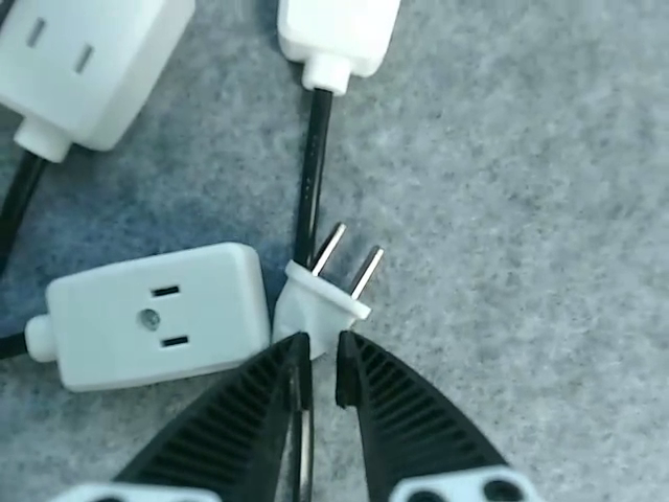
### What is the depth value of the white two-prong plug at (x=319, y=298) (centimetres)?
14.4 cm, roughly.

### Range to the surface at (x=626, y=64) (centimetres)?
Estimated at 15.3 cm.

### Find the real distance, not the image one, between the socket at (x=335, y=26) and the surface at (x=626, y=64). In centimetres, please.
Roughly 9.5 cm in a straight line.

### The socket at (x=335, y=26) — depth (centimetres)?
I'd say 14.1 cm.

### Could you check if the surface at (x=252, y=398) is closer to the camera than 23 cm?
yes

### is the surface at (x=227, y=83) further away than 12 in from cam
no

